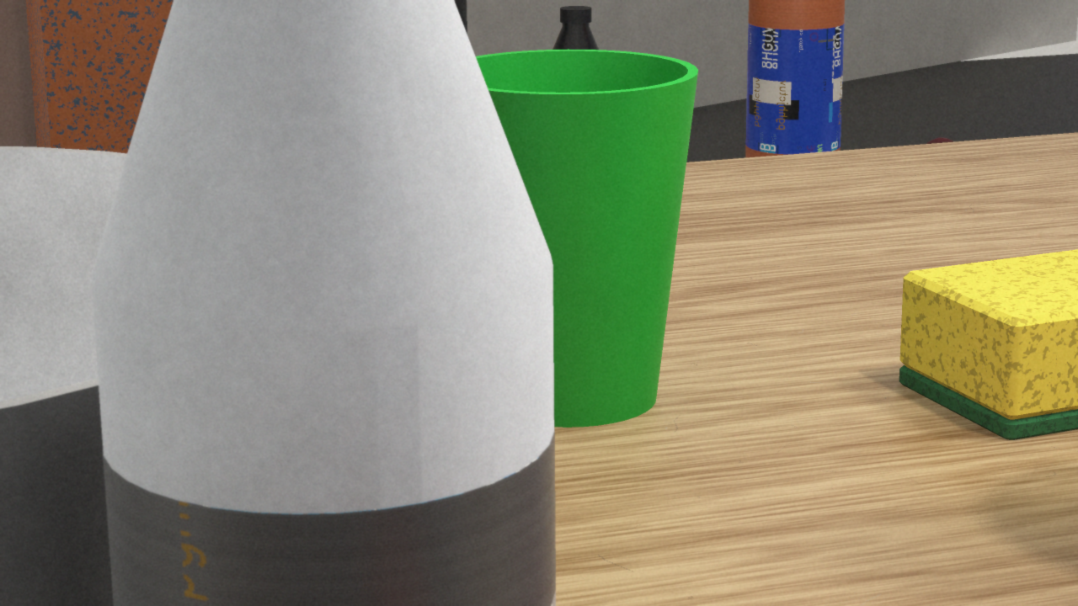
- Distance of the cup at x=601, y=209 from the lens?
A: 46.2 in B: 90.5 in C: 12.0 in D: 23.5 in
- D
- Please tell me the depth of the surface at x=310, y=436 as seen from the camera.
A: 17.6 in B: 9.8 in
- B
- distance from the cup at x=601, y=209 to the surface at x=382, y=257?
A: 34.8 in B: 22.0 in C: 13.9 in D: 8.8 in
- C
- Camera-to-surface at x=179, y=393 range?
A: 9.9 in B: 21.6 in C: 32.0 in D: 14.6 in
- A
